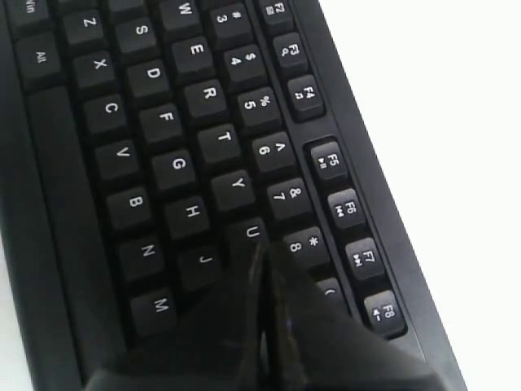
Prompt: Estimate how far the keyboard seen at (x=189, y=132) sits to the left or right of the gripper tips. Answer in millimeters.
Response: Left 28 millimeters

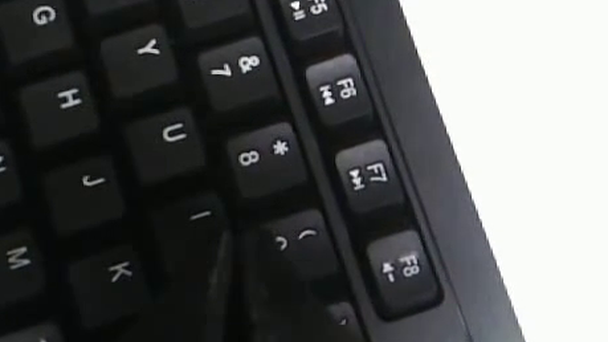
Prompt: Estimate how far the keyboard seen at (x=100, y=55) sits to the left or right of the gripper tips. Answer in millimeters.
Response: Left 28 millimeters

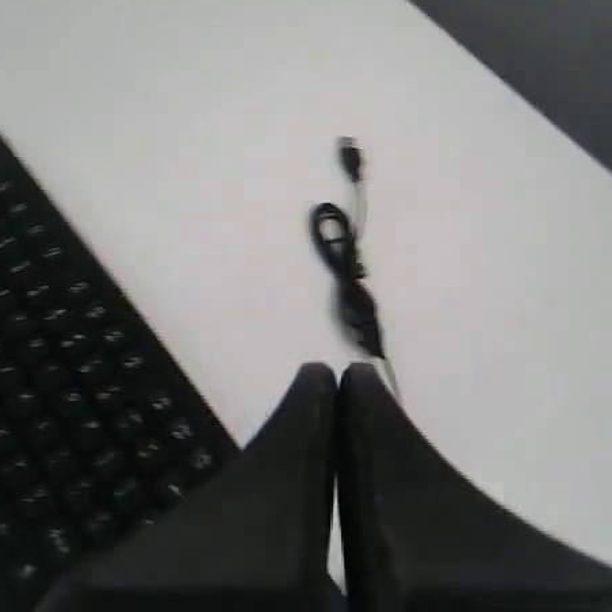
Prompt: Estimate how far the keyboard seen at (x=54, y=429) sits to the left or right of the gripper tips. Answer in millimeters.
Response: Left 142 millimeters

